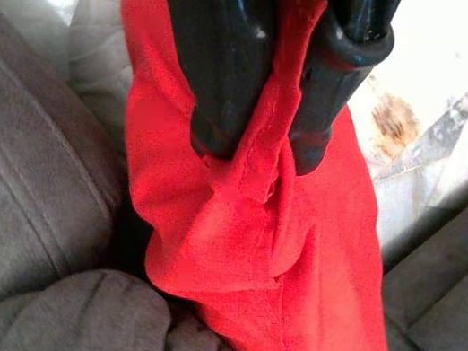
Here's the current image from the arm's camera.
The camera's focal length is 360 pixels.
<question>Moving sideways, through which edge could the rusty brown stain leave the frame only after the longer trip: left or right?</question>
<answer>left</answer>
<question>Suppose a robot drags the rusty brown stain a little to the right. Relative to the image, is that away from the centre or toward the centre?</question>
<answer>away from the centre</answer>
